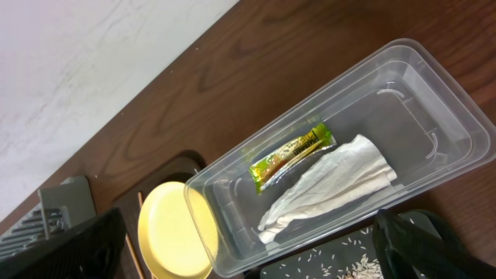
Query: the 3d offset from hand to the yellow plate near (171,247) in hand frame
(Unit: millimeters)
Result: left by 142, down by 313, forward by 272
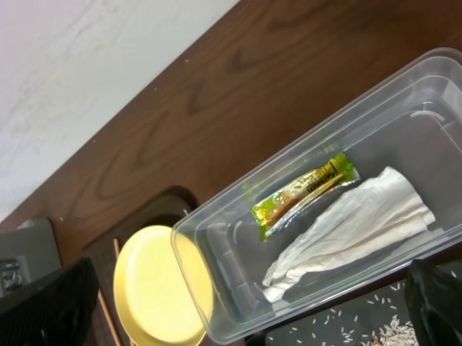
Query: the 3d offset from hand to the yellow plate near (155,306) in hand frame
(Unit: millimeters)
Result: left by 142, down by 312, forward by 272
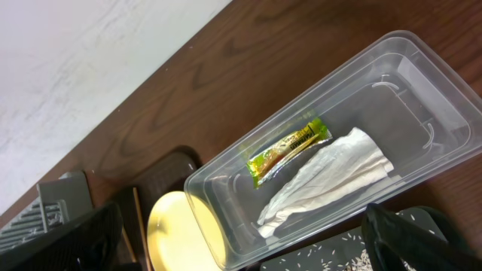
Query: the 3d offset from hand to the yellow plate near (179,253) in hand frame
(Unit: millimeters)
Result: left by 112, down by 319, forward by 248
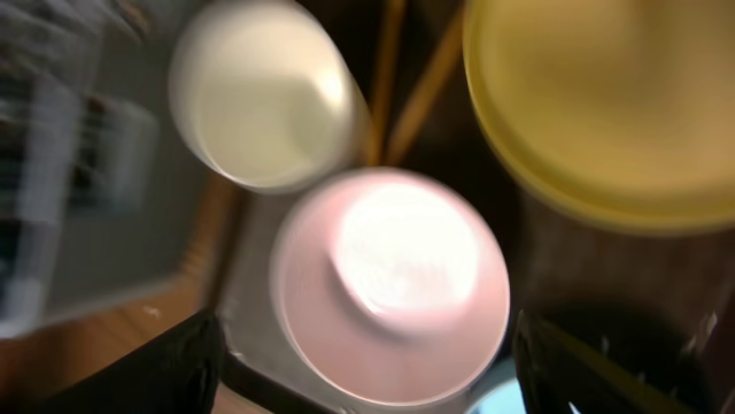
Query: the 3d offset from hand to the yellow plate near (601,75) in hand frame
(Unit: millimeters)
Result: right by 126, up by 52, forward by 137
